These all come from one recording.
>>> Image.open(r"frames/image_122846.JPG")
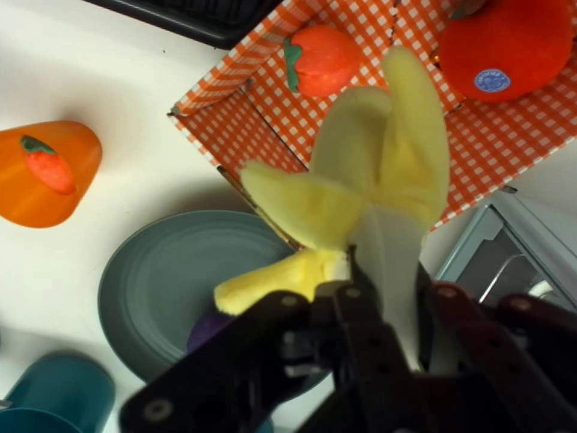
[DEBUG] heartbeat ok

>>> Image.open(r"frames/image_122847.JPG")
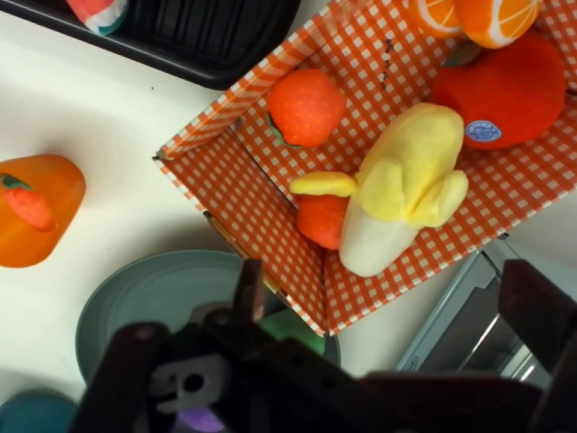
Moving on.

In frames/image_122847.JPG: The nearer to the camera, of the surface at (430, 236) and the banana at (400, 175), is the banana at (400, 175).
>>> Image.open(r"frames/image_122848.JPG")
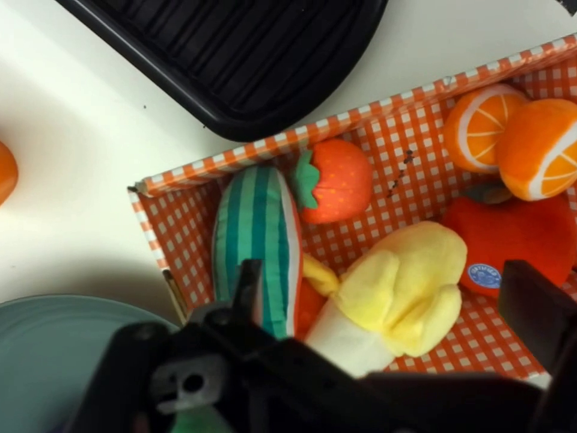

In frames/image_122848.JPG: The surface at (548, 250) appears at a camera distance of 25.0 cm.
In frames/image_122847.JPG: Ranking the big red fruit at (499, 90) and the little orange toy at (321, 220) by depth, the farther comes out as the little orange toy.
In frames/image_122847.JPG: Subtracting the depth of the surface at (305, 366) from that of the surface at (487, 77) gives 17.8 cm.
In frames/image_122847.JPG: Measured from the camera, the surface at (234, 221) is 30.1 cm away.
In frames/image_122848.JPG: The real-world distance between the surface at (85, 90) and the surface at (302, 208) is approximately 16.7 cm.
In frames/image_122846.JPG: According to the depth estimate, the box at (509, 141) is 29.9 cm from the camera.
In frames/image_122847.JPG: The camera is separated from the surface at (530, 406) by 8.6 cm.
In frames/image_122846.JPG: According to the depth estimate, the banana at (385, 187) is 15.6 cm from the camera.
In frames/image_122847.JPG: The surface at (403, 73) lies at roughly 33.6 cm from the camera.
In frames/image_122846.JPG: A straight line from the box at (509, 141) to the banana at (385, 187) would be 18.9 cm long.
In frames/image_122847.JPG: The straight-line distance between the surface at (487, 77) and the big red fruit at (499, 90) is 1.1 cm.
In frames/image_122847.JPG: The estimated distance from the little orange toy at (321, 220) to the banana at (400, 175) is 8.0 cm.
